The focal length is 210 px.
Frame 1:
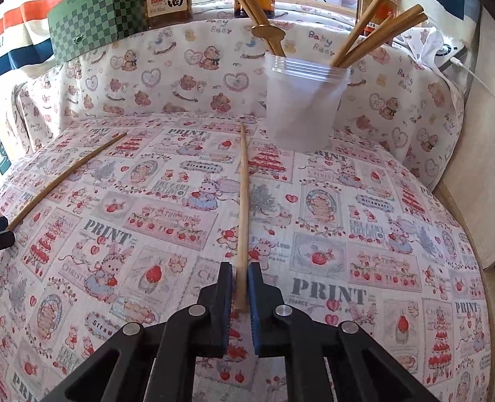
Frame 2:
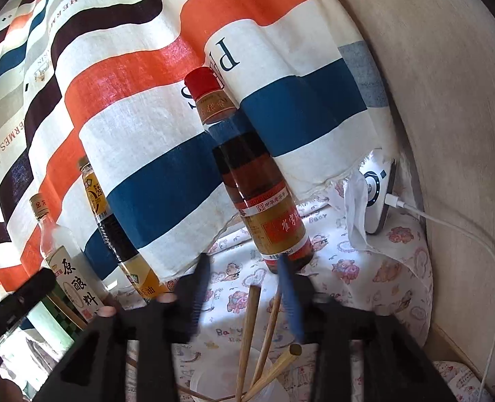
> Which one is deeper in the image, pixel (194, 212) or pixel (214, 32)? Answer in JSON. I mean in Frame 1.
{"estimate": "pixel (214, 32)"}
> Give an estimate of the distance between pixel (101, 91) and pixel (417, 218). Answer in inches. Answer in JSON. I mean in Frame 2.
{"estimate_in": 15.1}
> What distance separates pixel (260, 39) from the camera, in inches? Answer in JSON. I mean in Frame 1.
{"estimate_in": 8.5}
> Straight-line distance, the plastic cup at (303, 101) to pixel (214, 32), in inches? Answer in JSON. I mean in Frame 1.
{"estimate_in": 6.3}
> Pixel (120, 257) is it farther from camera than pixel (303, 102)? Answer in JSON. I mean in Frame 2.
{"estimate": true}
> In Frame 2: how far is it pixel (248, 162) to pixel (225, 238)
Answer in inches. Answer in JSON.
{"estimate_in": 6.1}
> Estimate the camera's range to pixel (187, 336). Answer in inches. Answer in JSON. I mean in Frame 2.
{"estimate_in": 2.6}
